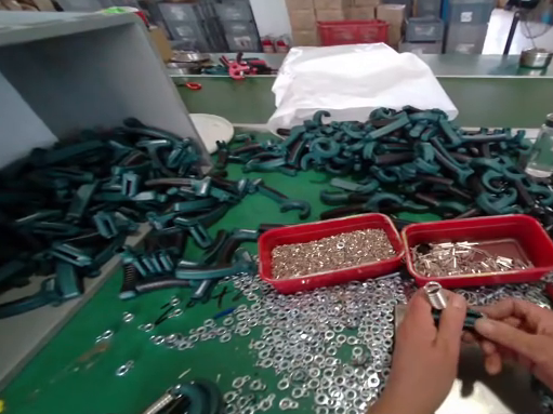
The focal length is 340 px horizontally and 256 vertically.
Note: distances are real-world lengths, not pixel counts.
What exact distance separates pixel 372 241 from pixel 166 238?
352mm

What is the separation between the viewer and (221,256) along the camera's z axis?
1.905ft

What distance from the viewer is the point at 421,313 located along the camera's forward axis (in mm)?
299

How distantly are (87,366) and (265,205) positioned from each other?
37.9cm

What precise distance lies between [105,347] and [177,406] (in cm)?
18.3

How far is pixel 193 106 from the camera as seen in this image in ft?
5.318

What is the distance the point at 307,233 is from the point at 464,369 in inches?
12.39

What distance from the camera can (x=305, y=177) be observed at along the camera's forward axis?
2.512 feet

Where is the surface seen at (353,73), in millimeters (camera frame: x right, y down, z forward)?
(189, -452, 813)

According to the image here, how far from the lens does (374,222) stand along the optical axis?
0.534 metres

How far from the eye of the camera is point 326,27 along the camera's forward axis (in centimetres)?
310.8

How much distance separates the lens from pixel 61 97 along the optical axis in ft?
2.479

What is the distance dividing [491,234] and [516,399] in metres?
0.269

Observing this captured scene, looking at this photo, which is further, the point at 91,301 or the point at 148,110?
the point at 148,110

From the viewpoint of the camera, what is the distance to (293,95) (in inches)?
30.78

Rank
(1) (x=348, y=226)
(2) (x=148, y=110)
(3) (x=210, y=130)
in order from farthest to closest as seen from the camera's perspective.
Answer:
(3) (x=210, y=130), (2) (x=148, y=110), (1) (x=348, y=226)

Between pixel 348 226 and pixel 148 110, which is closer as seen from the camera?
pixel 348 226

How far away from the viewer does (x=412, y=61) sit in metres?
0.827

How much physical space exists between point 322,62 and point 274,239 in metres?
0.701

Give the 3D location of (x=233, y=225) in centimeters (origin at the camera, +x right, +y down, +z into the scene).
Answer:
(-7.1, 4.3, 66.7)

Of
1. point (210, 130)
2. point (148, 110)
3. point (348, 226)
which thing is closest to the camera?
point (348, 226)

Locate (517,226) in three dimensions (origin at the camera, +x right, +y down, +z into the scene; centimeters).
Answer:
(34.9, 4.1, 42.5)
